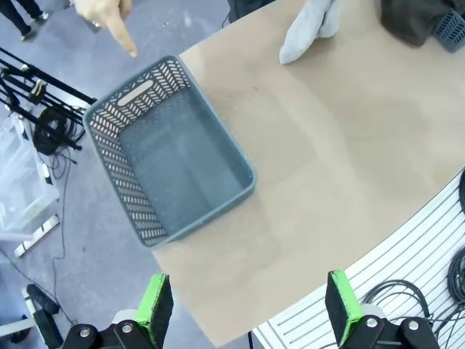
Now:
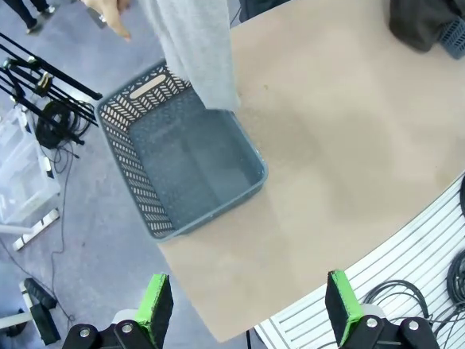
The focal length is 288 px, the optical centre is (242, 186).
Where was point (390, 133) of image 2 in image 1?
[384, 131]
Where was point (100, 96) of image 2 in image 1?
[94, 101]
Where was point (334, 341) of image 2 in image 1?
[334, 342]
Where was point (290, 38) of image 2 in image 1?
[279, 37]
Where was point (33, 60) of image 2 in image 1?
[26, 68]
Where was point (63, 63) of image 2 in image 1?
[58, 70]
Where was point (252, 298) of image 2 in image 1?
[247, 303]
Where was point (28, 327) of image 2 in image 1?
[32, 332]
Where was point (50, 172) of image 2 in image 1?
[49, 179]
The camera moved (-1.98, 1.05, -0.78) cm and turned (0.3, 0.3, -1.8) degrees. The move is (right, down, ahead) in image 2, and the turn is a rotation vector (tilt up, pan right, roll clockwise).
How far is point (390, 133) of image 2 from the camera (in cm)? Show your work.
In image 1: (384, 131)
Lens distortion: too large to triangulate
Estimated depth ≈ 55.8 cm
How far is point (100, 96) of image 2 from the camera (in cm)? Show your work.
In image 1: (94, 101)
Lens distortion: too large to triangulate
Estimated depth ≈ 155.2 cm
